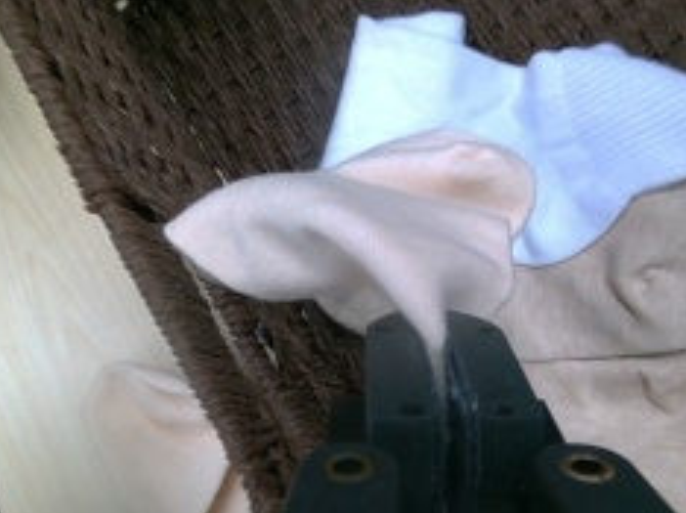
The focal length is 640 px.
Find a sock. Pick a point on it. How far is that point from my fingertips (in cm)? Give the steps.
Where the fingertips would meet: at (421, 361), depth ~ 11.2 cm
Sock: at (620, 127), depth ~ 23.8 cm
Ahead = object depth - fingertip depth = 23.8 - 11.2 = 12.6 cm
Right of the fingertips ~ 8.4 cm
Down from the fingertips ~ -8.0 cm
Straight-line distance = sqrt(ahead**2 + right**2 + down**2) = sqrt(12.6**2 + 8.4**2 + (-8.0)**2) = 17.1 cm
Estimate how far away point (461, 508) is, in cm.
8.5
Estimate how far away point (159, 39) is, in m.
0.307
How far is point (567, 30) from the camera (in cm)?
27.1
